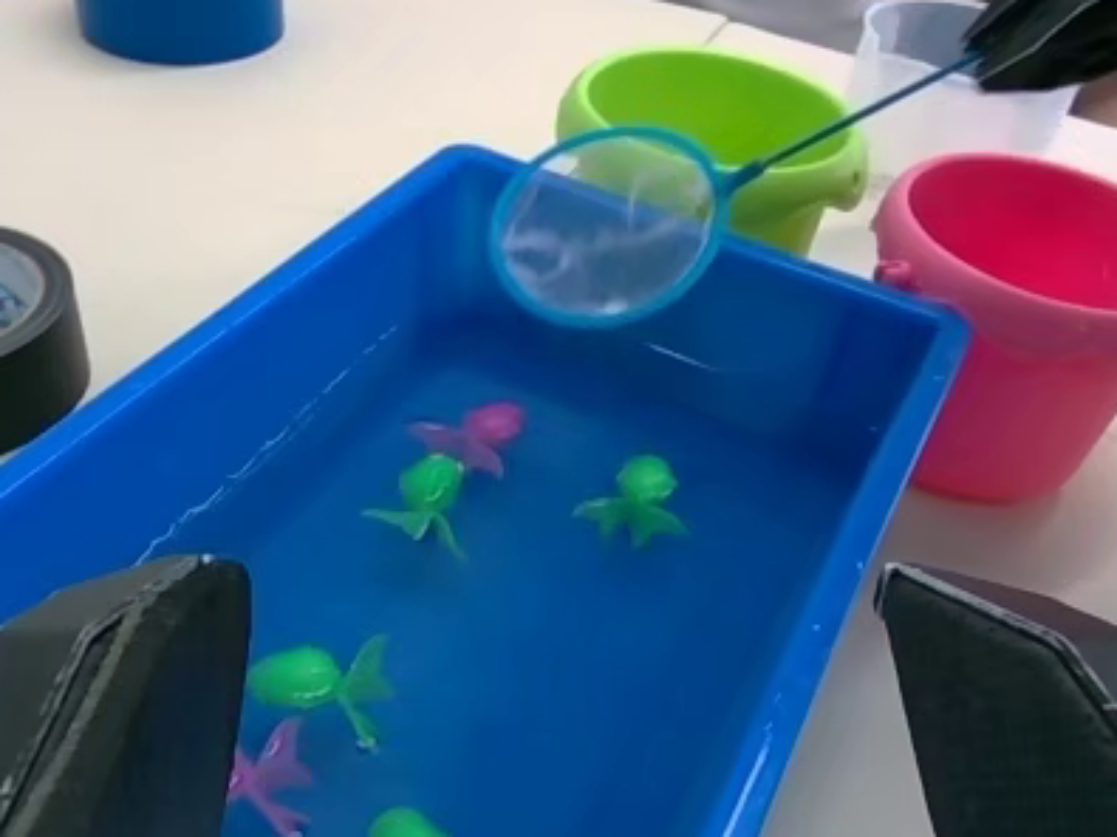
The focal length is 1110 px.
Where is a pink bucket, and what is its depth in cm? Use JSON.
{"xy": [1081, 315], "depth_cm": 33.6}
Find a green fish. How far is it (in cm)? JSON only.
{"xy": [301, 677], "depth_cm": 28.4}
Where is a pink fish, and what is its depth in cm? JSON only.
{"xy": [490, 428], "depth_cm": 37.8}
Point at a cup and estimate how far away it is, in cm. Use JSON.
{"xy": [773, 210], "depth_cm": 38.5}
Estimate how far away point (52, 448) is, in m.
0.26
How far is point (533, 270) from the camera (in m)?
0.34
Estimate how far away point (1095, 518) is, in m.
0.42
